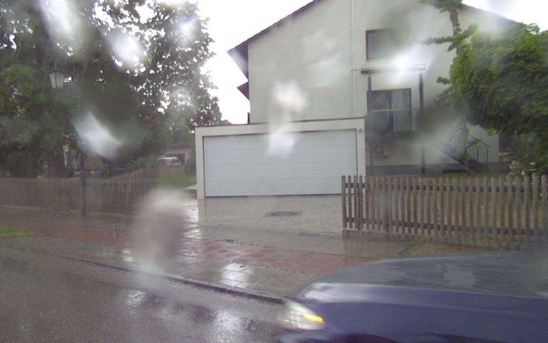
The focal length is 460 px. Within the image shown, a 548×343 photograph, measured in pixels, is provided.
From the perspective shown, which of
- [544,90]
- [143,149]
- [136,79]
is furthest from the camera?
[143,149]

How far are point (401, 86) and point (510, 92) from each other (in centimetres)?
1165

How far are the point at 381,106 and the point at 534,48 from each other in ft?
39.5

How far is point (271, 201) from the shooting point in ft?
54.6

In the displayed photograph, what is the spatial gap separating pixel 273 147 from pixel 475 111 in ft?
22.1

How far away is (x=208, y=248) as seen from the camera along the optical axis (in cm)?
833

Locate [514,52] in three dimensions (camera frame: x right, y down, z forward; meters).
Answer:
(5.07, -2.48, 10.68)

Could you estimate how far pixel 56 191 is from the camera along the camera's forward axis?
14.3 m

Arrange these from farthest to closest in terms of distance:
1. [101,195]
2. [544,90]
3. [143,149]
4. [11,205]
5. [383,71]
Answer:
[143,149] → [383,71] → [11,205] → [101,195] → [544,90]

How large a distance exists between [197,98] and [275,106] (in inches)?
177

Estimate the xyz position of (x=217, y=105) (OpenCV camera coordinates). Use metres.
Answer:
(-2.45, -2.78, 19.78)

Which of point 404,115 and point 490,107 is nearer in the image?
point 490,107

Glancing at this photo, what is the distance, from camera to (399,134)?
67.1ft

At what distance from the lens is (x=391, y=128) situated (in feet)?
73.2

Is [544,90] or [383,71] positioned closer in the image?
[544,90]

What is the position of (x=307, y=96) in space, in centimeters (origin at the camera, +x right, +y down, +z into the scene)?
(154, -349, 2250)

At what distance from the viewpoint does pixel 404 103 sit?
73.3 ft

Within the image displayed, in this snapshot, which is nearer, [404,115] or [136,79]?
[136,79]

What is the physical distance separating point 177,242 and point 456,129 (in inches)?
507

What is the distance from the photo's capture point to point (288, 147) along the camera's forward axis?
16.7 metres

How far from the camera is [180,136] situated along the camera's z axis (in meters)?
66.3

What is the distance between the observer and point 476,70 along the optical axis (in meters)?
11.4

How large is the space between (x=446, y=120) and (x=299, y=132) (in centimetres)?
869
